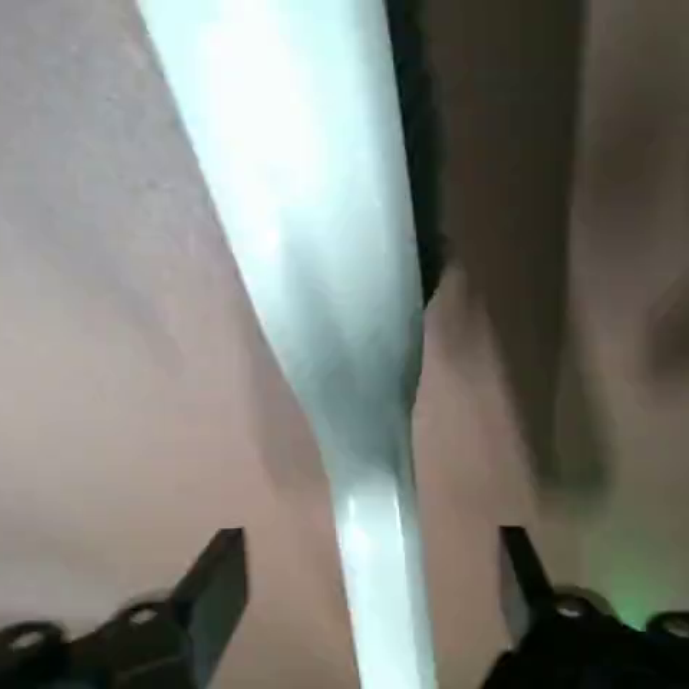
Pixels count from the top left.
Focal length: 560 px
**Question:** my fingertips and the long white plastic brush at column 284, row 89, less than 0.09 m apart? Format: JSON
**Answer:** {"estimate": false}

